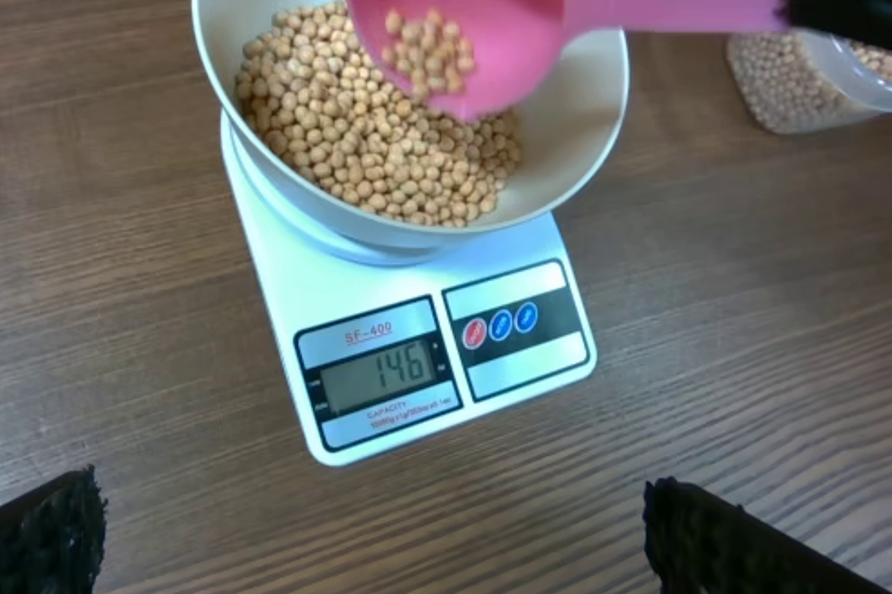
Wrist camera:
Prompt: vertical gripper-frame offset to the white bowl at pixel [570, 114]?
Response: Up by 3.3 cm

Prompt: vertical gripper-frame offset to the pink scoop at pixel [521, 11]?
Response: Up by 7.3 cm

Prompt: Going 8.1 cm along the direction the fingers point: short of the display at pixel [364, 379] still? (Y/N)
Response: Y

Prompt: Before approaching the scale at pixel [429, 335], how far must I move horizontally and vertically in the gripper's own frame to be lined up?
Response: Right by 1.9 cm, then down by 6.4 cm

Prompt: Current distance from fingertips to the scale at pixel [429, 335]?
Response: Approximately 18.1 cm

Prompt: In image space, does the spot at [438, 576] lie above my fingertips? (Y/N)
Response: N

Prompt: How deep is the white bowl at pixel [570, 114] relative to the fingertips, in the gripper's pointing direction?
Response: Approximately 19.3 cm

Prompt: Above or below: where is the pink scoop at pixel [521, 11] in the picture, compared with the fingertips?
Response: Above

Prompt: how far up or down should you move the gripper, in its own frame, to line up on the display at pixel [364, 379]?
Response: Down by 7.7 cm

